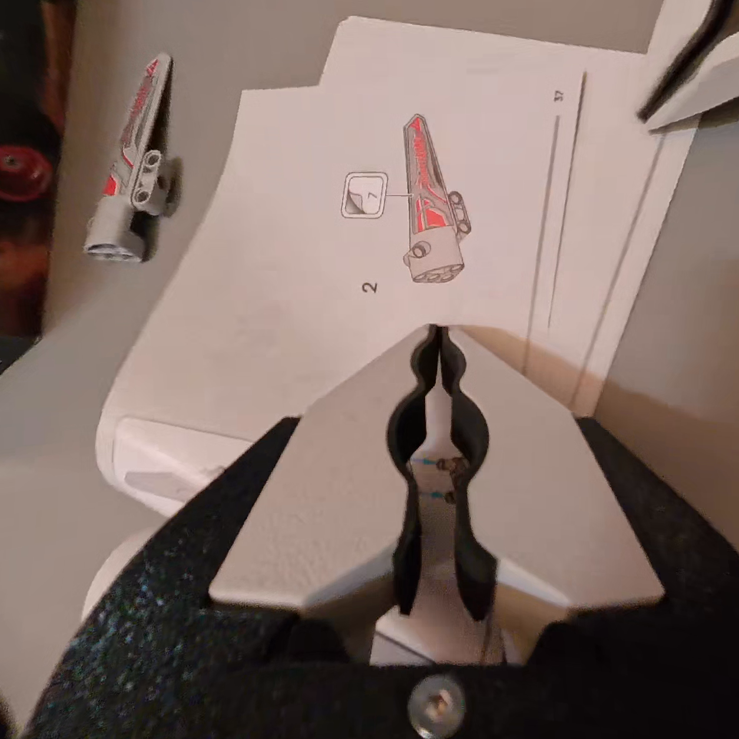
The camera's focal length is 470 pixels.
At what distance from the camera does the point at 516,134 appear? Use centimetres. Roughly is fine. Digits only. Answer: 15
Need depth of the point at 45,162 from the camera. Use centimetres. Roughly is fine. Digits only. Answer: 23
What's the camera depth reading for the point at 63,141? Use centimetres. Roughly is fine. Digits only. Answer: 23
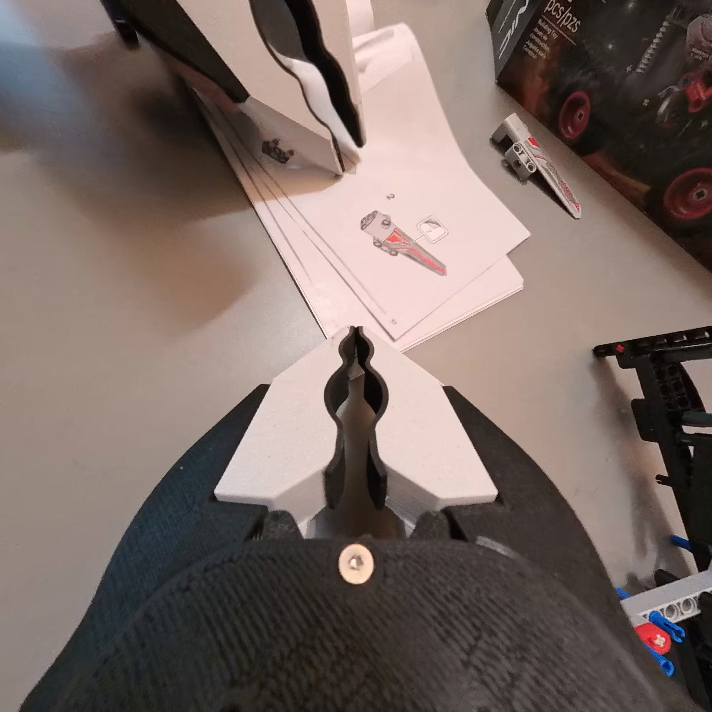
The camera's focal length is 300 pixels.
At what distance from the camera does the point at 343,345 appear? Use centimetres. Roughly is fine. Digits only. Answer: 12
Need depth of the point at 625,538 from the camera. Use centimetres. Roughly is fine. Digits only. Answer: 15
What's the camera depth reading for the point at 251,593? Use centimetres. Roughly is fine. Digits only. Answer: 5
